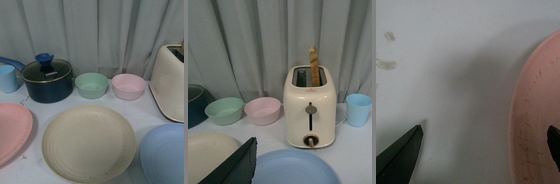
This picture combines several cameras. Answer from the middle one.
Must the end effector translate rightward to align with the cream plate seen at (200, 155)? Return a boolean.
false
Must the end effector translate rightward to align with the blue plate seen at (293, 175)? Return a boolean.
false
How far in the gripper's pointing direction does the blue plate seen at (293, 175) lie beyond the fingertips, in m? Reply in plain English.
For the fingertips to be even with the blue plate seen at (293, 175), the arm must advance 0.153 metres.
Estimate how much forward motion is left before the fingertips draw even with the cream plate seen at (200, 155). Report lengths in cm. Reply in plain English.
In the gripper's forward direction, the gap from the tips to the cream plate seen at (200, 155) measures 21.3 centimetres.
